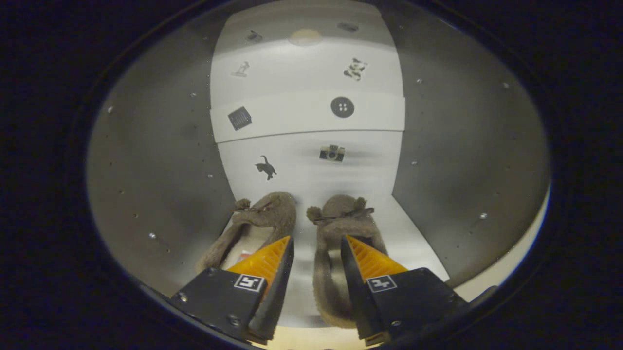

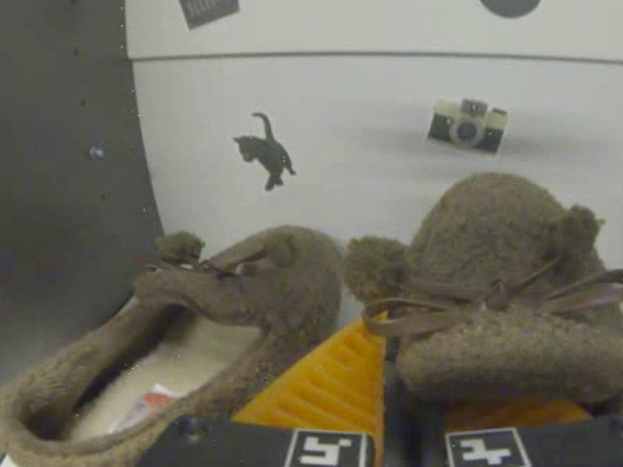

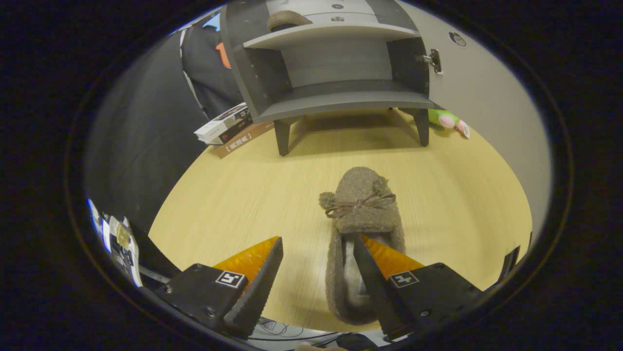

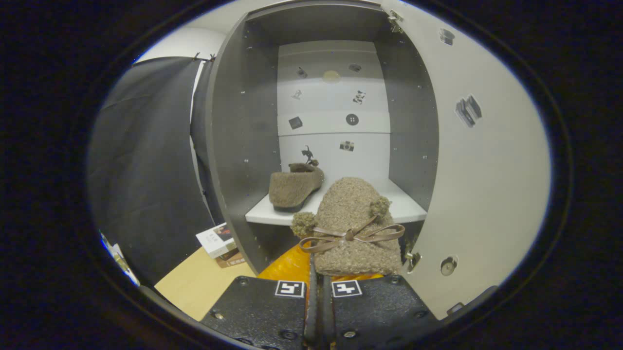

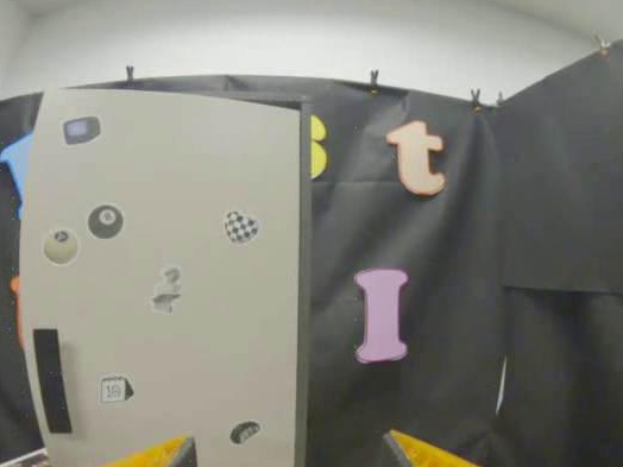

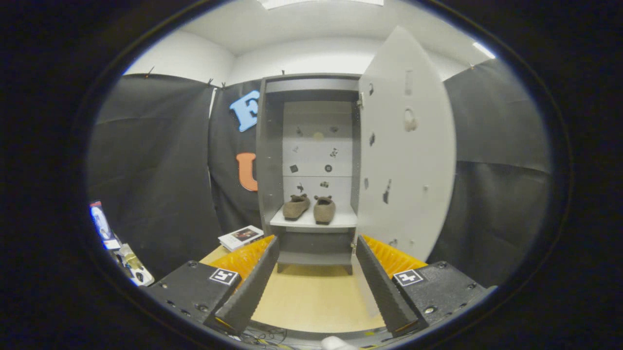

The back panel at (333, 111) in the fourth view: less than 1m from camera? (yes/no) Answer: Yes.
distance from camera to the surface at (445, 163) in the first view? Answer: Around 0.163m.
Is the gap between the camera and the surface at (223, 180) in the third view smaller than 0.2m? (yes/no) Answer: No.
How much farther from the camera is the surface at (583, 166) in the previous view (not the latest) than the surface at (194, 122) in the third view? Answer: 0.171m.
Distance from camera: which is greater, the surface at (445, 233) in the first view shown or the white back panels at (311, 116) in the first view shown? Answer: The white back panels at (311, 116) in the first view shown.
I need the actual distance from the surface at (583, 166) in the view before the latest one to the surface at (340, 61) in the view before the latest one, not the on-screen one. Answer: Around 0.918m.
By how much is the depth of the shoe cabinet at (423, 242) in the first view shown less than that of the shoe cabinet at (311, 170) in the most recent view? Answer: 0.601m.
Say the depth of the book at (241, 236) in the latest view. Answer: Around 0.756m.
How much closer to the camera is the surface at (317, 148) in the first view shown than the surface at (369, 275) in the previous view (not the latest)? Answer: 0.837m.
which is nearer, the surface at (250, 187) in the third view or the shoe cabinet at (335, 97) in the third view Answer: The shoe cabinet at (335, 97) in the third view.
